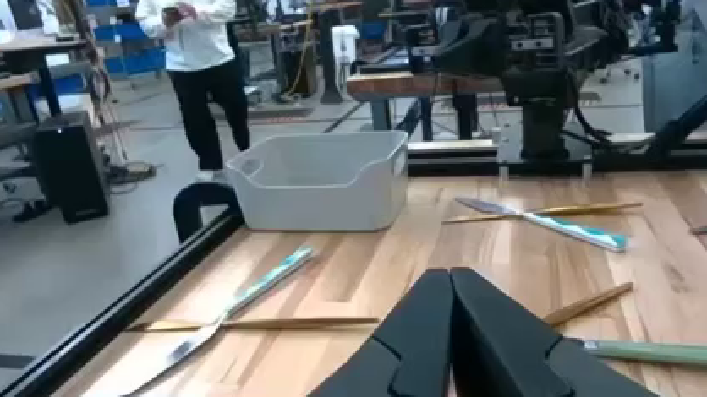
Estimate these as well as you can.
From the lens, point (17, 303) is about 2587mm away.
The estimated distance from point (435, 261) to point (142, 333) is 266mm.
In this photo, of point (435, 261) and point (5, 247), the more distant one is point (5, 247).
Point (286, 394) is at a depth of 374mm.
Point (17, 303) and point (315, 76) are 3368mm apart.
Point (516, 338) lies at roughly 72mm from the camera.
